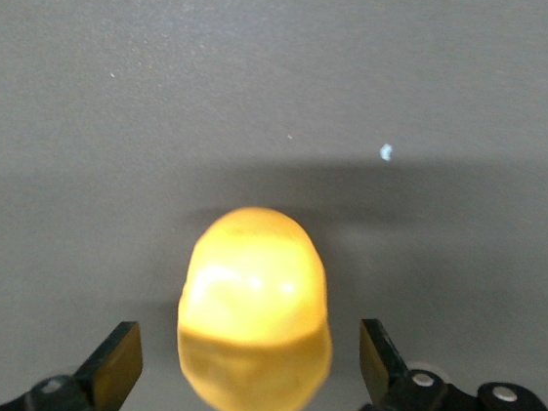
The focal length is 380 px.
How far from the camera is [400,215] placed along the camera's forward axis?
0.570ft

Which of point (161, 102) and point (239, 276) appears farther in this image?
point (161, 102)

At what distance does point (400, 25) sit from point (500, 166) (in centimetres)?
7.6

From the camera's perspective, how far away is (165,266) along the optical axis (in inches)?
7.22

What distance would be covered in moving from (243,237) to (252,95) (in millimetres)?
65

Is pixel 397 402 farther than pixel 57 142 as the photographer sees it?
No

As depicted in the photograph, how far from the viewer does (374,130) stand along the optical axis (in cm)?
16.5

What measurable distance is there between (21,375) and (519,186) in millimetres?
265

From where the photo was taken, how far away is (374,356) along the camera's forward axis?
0.128 meters

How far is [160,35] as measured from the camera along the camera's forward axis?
0.159 m

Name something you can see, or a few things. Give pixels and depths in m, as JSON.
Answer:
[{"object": "potato", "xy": [253, 296], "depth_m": 0.134}]

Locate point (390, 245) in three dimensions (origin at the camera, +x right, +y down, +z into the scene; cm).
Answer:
(5.5, 1.9, 17.7)

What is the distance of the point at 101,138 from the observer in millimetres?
170

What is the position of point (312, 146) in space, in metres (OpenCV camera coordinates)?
(0.017, -0.026, 0.168)

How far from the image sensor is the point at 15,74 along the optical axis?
0.541 feet

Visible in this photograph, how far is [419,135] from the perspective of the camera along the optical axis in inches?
6.50

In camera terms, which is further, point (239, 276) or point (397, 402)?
point (239, 276)

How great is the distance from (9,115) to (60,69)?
0.106ft
